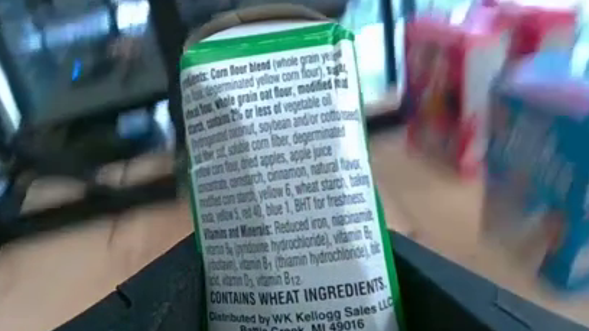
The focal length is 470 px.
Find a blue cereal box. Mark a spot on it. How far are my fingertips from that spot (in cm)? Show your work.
Where the fingertips would meet: pixel (300, 248), depth ≈ 10.9 cm
Blue cereal box: pixel (578, 123), depth ≈ 22.7 cm
Forward = object depth − fingertip depth = 22.7 − 10.9 = 11.8 cm
Right of the fingertips ≈ 14.7 cm
Down from the fingertips ≈ -4.0 cm
Distance = √(forward² + right² + down²) = √(11.8² + 14.7² + (-4.0)²) = 19.3 cm
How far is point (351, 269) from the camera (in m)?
0.079
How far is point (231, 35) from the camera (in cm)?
9.0
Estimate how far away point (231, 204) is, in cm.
8.4
